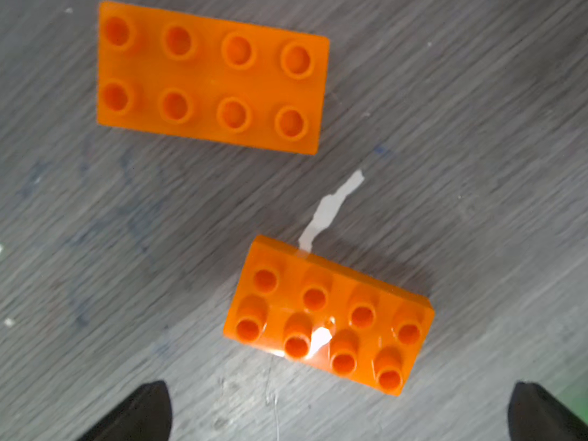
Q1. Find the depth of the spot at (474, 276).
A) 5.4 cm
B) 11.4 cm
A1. B

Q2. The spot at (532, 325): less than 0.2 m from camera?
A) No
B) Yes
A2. B

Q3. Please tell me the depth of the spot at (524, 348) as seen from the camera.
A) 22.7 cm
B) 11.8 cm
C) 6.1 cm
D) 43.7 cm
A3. B

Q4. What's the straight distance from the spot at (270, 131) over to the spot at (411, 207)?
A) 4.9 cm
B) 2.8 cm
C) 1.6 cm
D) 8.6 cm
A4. A

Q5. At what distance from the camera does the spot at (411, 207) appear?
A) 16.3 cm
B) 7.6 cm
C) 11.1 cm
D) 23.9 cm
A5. C

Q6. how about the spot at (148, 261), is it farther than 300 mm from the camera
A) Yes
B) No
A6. B

